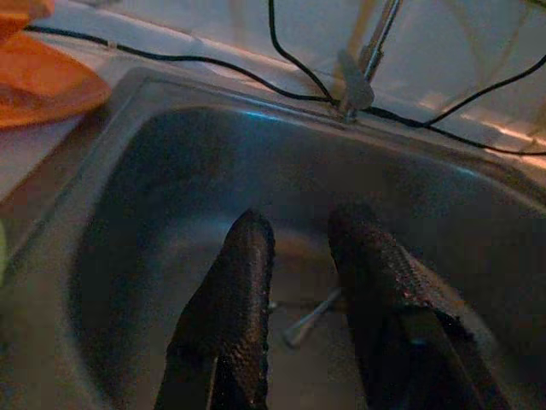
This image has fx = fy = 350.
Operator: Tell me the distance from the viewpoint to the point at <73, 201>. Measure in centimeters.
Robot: Estimated at 18.0 cm.
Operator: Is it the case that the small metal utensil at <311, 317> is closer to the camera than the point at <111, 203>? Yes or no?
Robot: no
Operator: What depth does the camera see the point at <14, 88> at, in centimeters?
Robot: Close to 24.4 cm.
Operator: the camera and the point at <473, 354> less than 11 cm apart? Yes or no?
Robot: yes
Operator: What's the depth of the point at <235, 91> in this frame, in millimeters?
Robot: Somewhere near 396 mm.
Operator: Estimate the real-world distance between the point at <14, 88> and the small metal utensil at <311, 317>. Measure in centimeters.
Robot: roughly 34.6 cm
